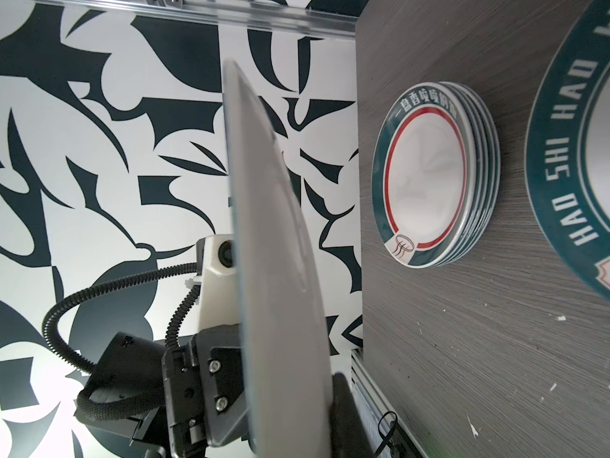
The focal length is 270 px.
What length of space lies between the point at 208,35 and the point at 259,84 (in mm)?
132

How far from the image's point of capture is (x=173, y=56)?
567mm

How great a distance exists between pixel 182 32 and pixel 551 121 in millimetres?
653

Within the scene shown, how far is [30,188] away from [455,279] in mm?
748

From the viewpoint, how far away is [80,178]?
548 mm

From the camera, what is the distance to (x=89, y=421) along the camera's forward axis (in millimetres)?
221

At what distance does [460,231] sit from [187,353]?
25.1 cm

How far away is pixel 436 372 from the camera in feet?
1.19

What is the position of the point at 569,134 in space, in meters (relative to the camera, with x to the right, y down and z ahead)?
(0.166, -0.055, 0.162)

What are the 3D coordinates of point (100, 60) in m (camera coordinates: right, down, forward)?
(-0.395, -0.306, 0.544)

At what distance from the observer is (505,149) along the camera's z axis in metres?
0.25

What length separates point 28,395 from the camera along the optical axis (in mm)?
553

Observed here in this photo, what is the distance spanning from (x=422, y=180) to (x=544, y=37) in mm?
156

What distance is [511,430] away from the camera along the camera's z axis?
0.832 ft

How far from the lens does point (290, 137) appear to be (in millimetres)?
625

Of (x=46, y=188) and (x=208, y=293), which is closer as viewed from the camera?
(x=208, y=293)

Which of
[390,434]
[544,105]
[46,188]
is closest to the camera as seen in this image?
[544,105]

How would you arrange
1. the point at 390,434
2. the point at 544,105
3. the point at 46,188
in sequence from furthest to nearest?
1. the point at 46,188
2. the point at 390,434
3. the point at 544,105

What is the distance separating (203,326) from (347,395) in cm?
15.8

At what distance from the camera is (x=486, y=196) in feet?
0.77

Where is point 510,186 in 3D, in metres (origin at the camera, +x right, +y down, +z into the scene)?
(0.194, -0.037, 0.244)

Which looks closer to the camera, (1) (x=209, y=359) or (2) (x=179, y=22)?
(1) (x=209, y=359)

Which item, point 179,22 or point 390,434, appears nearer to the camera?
point 390,434
